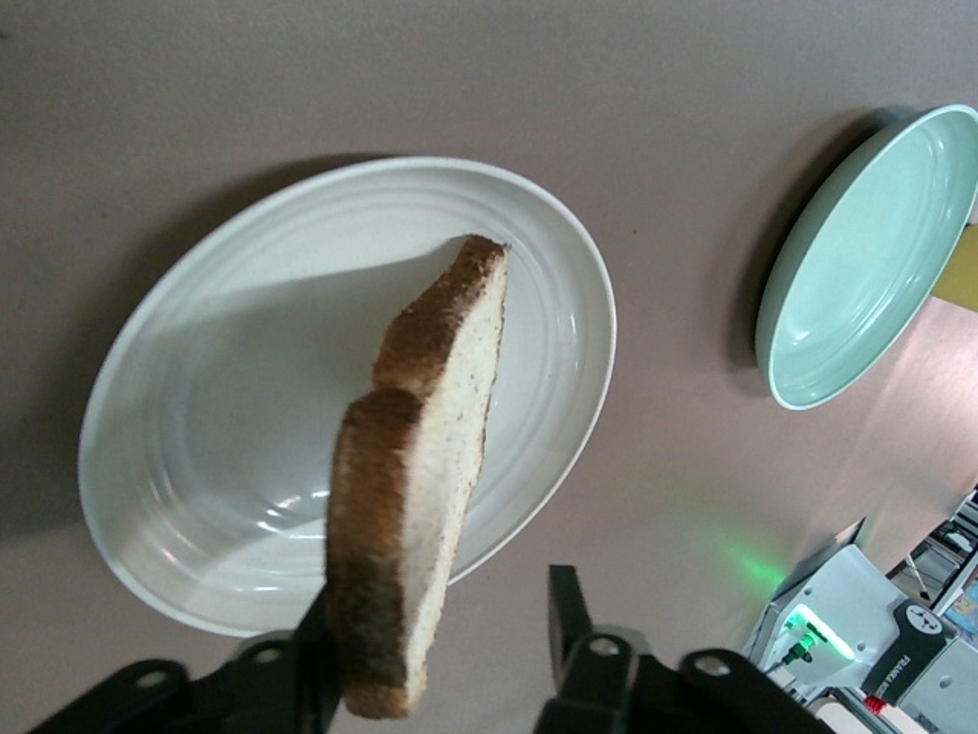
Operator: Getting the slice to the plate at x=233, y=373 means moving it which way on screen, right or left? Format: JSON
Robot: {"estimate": "left"}
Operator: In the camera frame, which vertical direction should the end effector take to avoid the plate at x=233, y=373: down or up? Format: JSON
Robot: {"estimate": "down"}
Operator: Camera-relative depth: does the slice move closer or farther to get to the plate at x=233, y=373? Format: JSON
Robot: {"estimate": "farther"}
